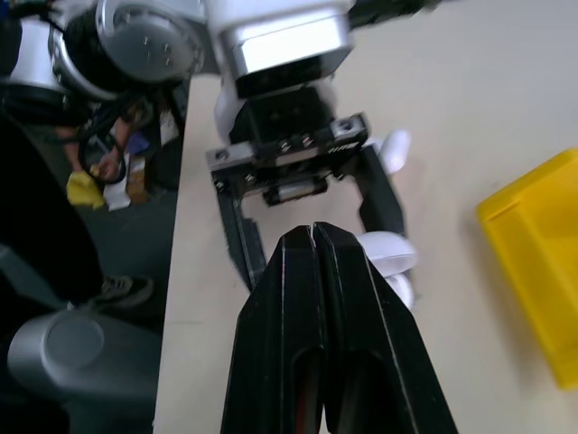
Input: Compute the depth of pixel (485, 219) in camera coordinates. Report lengths in millimetres. Roughly is fine. Tell me briefly.
Output: 234 mm or so.
Input: Estimate the distance between the camera and pixel (441, 221). Report lengths in millimetres. Roughly is fine. Tell me briefly.
Output: 273 mm, roughly.
Input: Say how much deeper pixel (487, 262) sits than pixel (255, 122). Report lengths in millimetres. Roughly is fine. Tell me briefly.
Output: Something like 82 mm.
Input: Does pixel (243, 116) fall at a range of less than 230 mm from the camera? Reply YES or NO.
Output: YES
Input: Estimate how far from the lens pixel (548, 304) is. Report lengths in millimetres. Roughly is fine. Tell me briefly.
Output: About 189 mm.
Input: How far away from the viewer does pixel (518, 367) sit, in millimetres? Roughly is fine. Tell me briefly.
Output: Roughly 199 mm.
